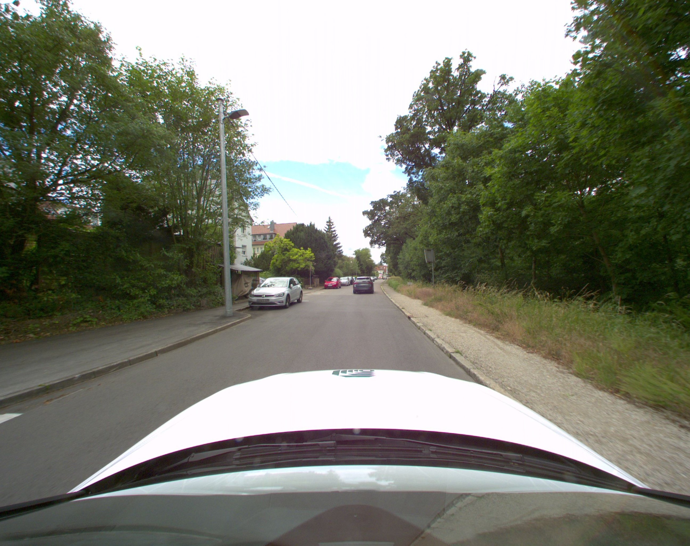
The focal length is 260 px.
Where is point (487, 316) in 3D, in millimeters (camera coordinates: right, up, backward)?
(3568, -1140, -6676)

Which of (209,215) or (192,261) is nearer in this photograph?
(192,261)

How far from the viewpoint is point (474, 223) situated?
11.6 meters

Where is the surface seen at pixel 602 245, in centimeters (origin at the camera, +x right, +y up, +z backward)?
(772, 78, -788)

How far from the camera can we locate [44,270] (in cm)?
730

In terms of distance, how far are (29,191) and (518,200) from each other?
15473 millimetres

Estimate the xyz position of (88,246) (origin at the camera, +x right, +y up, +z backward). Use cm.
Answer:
(-838, 79, -829)

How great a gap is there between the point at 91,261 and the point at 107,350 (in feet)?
16.9

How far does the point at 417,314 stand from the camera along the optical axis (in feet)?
29.7

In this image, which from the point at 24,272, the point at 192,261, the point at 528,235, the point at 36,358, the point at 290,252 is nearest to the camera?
the point at 36,358

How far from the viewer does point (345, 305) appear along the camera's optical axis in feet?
42.7

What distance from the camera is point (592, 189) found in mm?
6988

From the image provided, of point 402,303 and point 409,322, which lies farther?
point 402,303

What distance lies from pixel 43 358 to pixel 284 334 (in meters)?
4.33

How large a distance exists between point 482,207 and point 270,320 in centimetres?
928

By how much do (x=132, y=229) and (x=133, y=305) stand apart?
3.46 meters

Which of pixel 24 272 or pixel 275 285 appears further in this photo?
pixel 275 285

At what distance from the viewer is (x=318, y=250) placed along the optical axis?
34.8 meters

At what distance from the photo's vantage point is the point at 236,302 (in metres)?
14.0

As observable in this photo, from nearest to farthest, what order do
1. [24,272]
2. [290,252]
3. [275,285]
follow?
[24,272] < [275,285] < [290,252]

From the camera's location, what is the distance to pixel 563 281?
11799mm

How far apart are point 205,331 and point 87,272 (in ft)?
16.6

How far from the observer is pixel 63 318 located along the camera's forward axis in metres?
6.82
